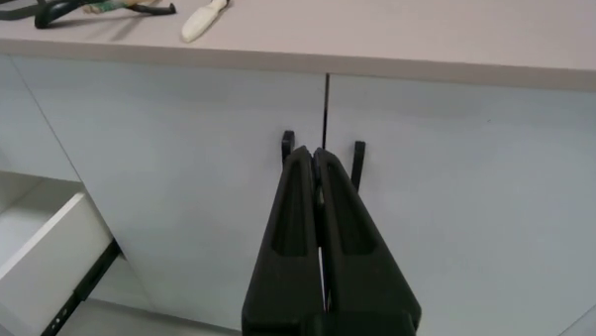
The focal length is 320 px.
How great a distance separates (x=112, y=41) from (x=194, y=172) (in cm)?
19.1

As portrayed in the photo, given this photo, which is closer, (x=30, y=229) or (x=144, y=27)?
(x=144, y=27)

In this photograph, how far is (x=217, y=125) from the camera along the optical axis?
15.41 inches

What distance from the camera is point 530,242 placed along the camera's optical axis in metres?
0.431

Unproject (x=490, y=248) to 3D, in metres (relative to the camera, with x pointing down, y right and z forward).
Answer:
(0.112, 0.267, 0.453)

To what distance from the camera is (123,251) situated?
2.071ft

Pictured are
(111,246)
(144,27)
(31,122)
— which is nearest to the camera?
(144,27)

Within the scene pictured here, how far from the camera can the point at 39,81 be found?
0.398m

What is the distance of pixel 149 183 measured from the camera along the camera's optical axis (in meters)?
0.485

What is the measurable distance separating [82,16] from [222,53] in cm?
25.9

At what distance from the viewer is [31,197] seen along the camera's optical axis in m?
0.716

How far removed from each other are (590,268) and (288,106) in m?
0.456

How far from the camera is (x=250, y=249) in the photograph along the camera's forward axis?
1.800ft

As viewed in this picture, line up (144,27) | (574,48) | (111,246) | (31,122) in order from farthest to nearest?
(111,246), (31,122), (144,27), (574,48)

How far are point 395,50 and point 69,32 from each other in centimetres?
37.0

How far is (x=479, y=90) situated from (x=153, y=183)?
0.441 metres

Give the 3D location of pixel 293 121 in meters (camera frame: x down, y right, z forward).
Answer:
(-0.053, -0.006, 0.371)

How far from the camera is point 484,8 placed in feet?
1.350

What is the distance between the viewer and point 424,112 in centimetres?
33.9

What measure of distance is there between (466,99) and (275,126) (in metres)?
0.203

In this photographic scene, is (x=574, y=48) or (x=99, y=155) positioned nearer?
(x=574, y=48)

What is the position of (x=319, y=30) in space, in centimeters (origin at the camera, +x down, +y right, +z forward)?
(-15.2, 2.3, 35.4)

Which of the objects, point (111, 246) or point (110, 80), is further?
point (111, 246)
